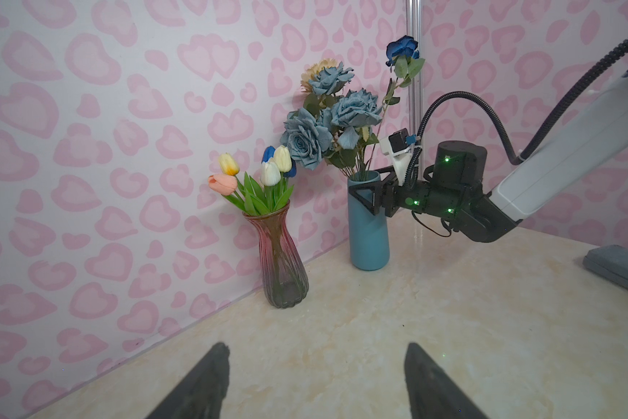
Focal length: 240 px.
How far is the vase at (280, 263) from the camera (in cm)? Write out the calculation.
Physical size: about 20.6 cm
Edge pixels: (268, 213), (291, 306)
Size in the image = sqrt((291 - 268)^2 + (306 - 213)^2) = 96 px
Depth = focal length * physical size / size in the image = 240 * 20.6 / 96 = 51.5 cm
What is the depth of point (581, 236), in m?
0.595
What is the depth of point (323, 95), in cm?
50.7
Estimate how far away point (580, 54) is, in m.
0.501
